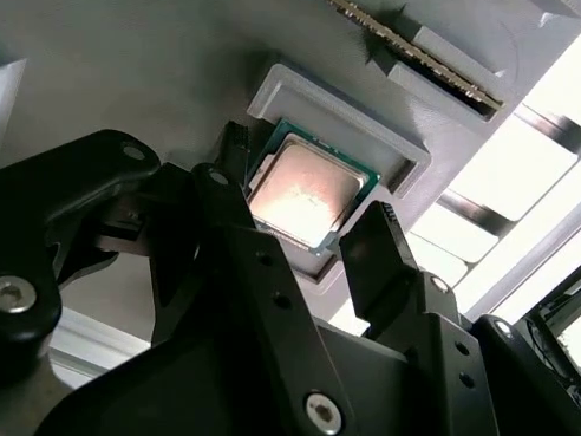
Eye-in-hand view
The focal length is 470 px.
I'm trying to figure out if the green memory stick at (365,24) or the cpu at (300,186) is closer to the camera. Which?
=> the green memory stick
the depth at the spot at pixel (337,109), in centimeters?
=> 13.9 centimeters
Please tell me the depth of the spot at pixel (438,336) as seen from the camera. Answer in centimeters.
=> 9.3 centimeters
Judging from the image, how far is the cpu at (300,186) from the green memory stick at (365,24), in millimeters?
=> 51 millimeters
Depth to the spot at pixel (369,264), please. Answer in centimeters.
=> 13.7 centimeters
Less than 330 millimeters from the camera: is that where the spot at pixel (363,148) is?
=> yes
